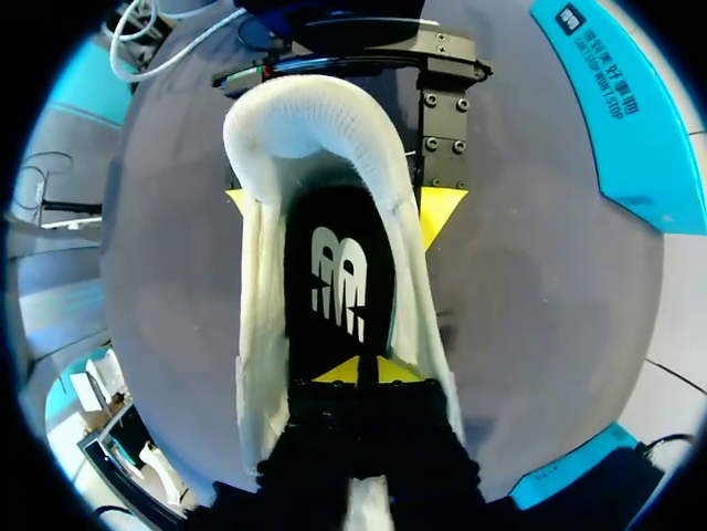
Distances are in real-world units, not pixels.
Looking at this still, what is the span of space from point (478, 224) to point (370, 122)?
0.125 m

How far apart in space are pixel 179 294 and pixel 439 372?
21.8 cm

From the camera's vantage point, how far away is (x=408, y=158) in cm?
14.8

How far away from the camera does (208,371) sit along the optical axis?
169 millimetres

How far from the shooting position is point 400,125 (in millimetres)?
146

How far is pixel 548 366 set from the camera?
0.168 metres

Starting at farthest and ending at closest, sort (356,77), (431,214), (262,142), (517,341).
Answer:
1. (517,341)
2. (356,77)
3. (431,214)
4. (262,142)

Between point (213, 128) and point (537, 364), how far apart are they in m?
0.372

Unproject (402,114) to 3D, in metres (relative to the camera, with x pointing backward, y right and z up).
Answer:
(-0.145, 0.025, 0.118)

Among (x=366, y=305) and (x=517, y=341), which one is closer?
(x=366, y=305)

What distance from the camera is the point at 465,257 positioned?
0.514ft

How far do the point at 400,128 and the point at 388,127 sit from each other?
10.6 cm

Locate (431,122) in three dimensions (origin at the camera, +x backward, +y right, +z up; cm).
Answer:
(-8.1, 2.6, 6.3)

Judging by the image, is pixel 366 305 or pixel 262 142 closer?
pixel 262 142

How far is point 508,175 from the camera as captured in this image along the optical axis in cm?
14.9

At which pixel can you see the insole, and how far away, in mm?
(337, 278), 116 mm

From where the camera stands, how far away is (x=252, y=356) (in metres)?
0.076

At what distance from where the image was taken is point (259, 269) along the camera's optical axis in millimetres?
78
